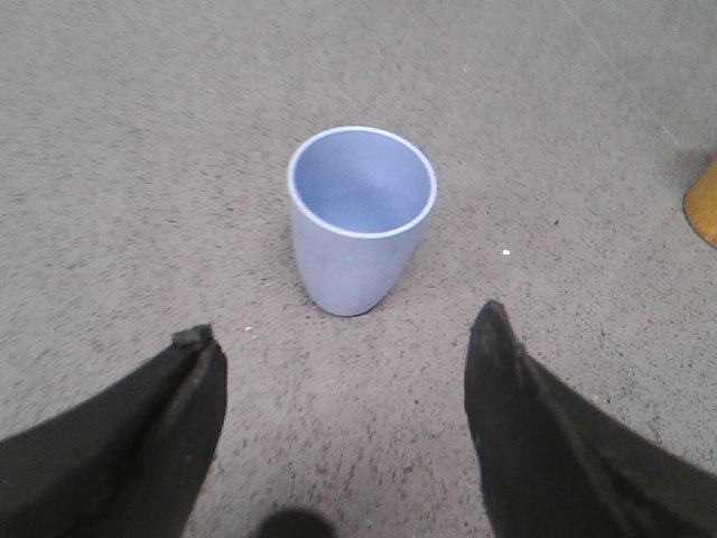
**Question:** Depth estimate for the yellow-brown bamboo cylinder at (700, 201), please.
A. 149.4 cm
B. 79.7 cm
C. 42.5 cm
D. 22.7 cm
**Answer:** C

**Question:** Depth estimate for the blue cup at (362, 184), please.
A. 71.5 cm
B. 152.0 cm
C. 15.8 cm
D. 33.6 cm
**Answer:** D

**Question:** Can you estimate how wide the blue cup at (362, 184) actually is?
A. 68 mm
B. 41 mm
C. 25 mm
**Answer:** A

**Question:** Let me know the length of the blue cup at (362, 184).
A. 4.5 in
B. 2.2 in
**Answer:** A

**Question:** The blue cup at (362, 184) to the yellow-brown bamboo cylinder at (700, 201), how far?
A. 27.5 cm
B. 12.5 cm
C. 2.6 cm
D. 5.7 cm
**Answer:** A

